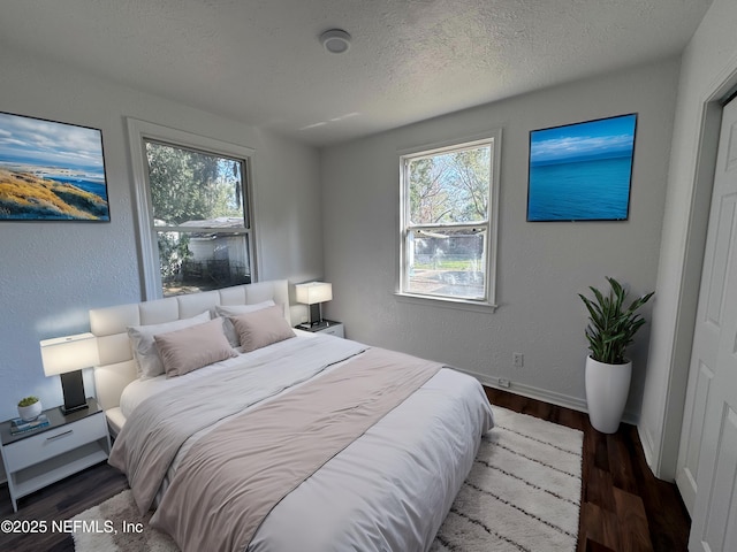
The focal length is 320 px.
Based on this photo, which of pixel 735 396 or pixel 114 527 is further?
pixel 114 527

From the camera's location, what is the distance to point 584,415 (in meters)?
2.53

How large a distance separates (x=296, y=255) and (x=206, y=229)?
105cm

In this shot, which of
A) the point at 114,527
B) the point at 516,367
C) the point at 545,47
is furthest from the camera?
the point at 516,367

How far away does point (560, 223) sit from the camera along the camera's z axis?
2.53m

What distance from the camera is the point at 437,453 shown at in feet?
4.89

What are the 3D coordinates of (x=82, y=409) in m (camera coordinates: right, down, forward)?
(-1.81, 0.85, 2.02)

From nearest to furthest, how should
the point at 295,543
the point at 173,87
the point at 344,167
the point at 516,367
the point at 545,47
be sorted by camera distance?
the point at 295,543 < the point at 545,47 < the point at 173,87 < the point at 516,367 < the point at 344,167

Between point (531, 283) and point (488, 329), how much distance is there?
57 centimetres

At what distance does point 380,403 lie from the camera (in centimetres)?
176

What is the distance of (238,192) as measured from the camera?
3205 mm

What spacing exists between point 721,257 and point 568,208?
110cm

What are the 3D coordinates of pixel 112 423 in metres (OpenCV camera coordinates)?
(-1.67, 0.97, 2.08)

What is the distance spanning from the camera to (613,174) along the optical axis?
229 centimetres

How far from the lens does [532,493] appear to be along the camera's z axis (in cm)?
176

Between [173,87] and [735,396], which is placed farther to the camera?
[173,87]

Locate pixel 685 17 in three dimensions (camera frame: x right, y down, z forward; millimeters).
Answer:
(1660, -1353, 1670)

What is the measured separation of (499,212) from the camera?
280 centimetres

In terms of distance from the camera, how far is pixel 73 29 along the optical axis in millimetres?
1723

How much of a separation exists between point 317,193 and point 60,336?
2.73 m

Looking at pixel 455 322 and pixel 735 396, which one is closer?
pixel 735 396

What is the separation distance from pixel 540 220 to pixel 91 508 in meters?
3.47

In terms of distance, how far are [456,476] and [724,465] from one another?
3.35ft
